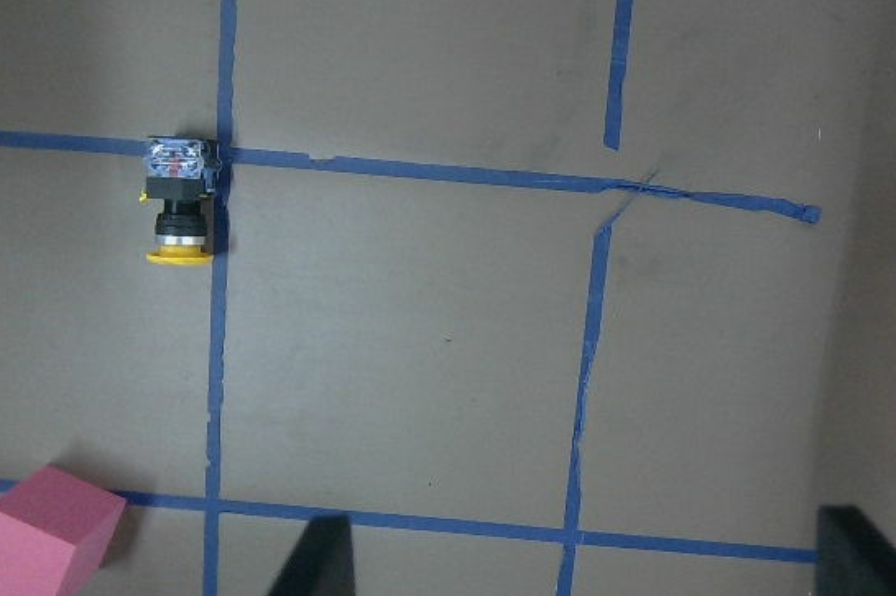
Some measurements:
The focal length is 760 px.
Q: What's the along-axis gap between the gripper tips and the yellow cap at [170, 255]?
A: around 30 cm
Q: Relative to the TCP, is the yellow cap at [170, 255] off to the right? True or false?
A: false
